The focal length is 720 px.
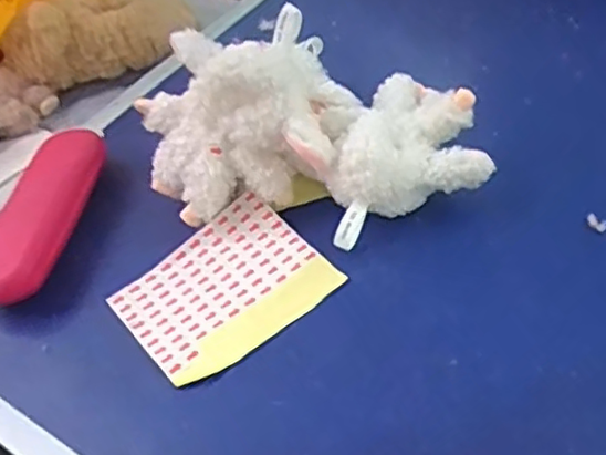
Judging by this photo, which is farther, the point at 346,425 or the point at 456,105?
the point at 456,105

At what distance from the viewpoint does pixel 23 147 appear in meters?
0.638

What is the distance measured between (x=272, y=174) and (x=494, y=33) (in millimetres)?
254

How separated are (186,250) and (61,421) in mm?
129

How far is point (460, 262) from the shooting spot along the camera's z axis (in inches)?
17.54

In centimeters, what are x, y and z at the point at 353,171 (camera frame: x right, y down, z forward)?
(3.2, -3.6, 45.5)

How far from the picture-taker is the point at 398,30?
2.056 feet

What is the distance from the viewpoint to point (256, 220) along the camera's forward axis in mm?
488

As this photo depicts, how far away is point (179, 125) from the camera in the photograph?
48.9 cm

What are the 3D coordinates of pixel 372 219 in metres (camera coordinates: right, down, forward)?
(0.046, -0.005, 0.474)

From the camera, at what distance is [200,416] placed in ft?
1.331

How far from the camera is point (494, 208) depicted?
473 mm

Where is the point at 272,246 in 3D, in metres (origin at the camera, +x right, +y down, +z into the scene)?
(-0.020, 0.012, 0.477)

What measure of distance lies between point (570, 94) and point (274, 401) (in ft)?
1.066

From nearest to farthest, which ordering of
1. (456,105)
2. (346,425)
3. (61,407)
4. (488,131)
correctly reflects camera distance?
(346,425)
(61,407)
(456,105)
(488,131)

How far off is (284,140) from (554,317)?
201mm

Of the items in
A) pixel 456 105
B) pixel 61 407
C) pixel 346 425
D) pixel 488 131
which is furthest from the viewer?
pixel 488 131

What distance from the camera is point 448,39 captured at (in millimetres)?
608

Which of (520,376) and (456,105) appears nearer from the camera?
(520,376)

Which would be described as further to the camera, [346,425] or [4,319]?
[4,319]

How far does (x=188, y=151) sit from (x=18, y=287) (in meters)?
0.138

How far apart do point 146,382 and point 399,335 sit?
0.493 ft

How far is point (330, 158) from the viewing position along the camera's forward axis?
1.509 feet
